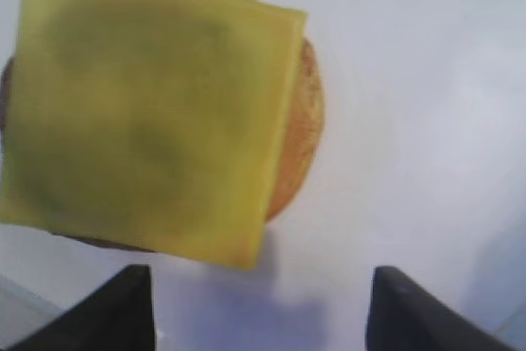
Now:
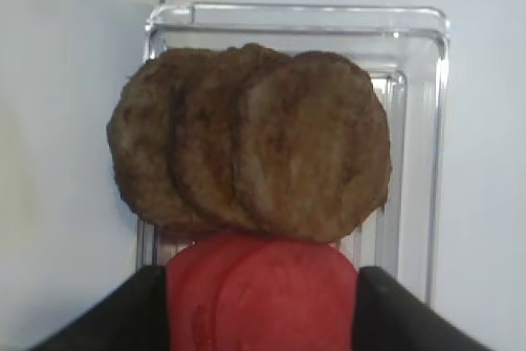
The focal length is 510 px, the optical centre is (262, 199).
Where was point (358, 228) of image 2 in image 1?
out of view
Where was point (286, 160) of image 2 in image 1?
out of view
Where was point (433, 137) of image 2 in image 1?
out of view
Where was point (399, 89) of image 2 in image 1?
out of view
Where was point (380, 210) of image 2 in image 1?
out of view
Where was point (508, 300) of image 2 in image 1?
out of view
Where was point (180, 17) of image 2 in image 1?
out of view
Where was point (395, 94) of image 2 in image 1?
out of view
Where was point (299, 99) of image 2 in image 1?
out of view
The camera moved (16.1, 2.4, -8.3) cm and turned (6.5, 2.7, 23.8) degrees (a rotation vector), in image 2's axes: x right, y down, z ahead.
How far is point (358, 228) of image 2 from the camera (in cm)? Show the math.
In image 1: out of view, so can't triangulate
Depth ≈ 27.2 cm
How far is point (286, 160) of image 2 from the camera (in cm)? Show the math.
In image 1: out of view, so can't triangulate
Depth ≈ 22.4 cm
